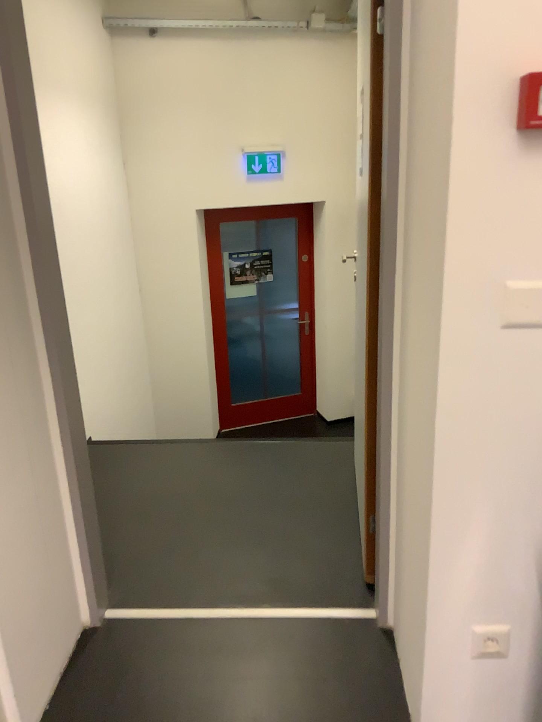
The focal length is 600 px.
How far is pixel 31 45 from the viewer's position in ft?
9.65

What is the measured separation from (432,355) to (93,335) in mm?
2989

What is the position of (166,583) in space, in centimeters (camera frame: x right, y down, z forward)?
(-37, 82, 211)

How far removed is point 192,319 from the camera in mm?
4906

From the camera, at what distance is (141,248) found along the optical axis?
471 cm

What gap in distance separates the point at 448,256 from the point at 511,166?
184 millimetres

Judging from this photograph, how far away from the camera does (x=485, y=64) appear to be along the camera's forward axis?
101 cm

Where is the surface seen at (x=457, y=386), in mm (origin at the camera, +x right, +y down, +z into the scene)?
(365, 65, 1161)

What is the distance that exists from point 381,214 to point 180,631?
4.69 ft

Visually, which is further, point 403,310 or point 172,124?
point 172,124

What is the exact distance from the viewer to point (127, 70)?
4.31m

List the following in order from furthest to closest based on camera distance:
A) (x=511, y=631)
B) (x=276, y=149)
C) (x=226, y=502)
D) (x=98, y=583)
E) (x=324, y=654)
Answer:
(x=276, y=149) → (x=226, y=502) → (x=98, y=583) → (x=324, y=654) → (x=511, y=631)

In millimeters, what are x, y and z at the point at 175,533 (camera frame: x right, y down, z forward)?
(-383, 728, 2412)

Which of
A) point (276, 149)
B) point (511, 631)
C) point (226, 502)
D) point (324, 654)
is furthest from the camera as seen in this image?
point (276, 149)

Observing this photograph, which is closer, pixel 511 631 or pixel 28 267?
pixel 511 631

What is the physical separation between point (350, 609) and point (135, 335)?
307 cm

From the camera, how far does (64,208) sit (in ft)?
10.8

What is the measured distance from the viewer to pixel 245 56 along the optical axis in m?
4.57

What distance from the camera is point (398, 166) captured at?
1.48m

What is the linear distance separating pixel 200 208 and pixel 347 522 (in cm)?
307

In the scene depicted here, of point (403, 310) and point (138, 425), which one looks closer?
point (403, 310)

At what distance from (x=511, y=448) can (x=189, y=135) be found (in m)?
4.03

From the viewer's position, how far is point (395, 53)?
4.81 feet
